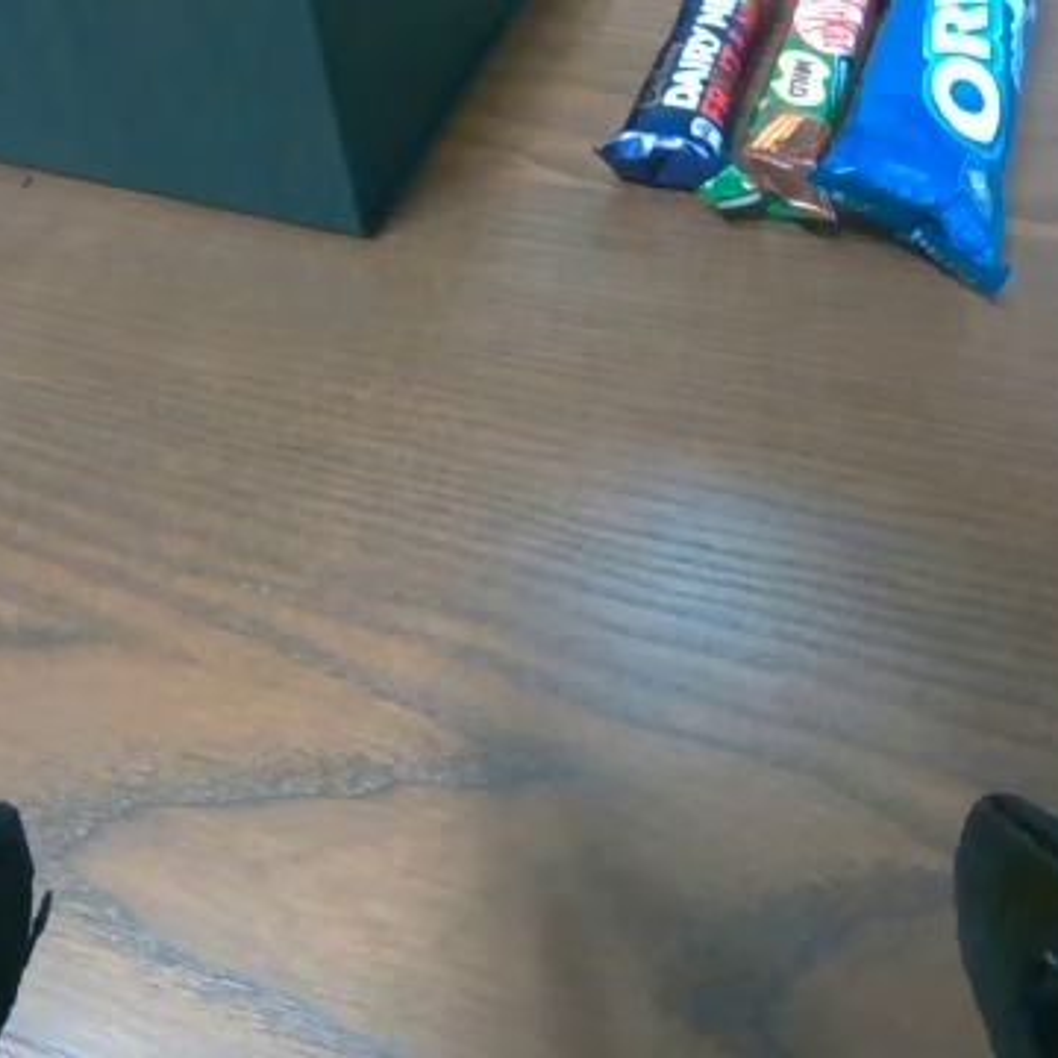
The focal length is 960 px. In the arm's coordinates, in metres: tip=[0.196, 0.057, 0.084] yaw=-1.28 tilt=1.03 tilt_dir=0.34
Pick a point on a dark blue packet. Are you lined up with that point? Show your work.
Dark blue packet: pixel (668, 151)
Spot straight below the gripper: (523, 1008)
Error right in the picture ≈ 0.048 m
Error up in the picture ≈ 0.222 m
Picture right, in the arm's axes = (cos(yaw), sin(yaw)) = (cos(-1.28), sin(-1.28)) = (0.287, -0.958)
Picture up, in the arm's axes = (-sin(yaw), cos(yaw)) = (0.958, 0.287)
Move = error right · picture right + error up · picture up = 0.048 · (0.287, -0.958) + 0.222 · (0.958, 0.287) = (0.226, 0.018) m
Target = tip + move = (0.196, 0.057) + (0.226, 0.018) = (0.422, 0.075) m
Distance to move = √(0.226² + 0.018²) = 0.227 m
Lined up (within 0.02 m)? 0.227 ≥ 0.02, so no
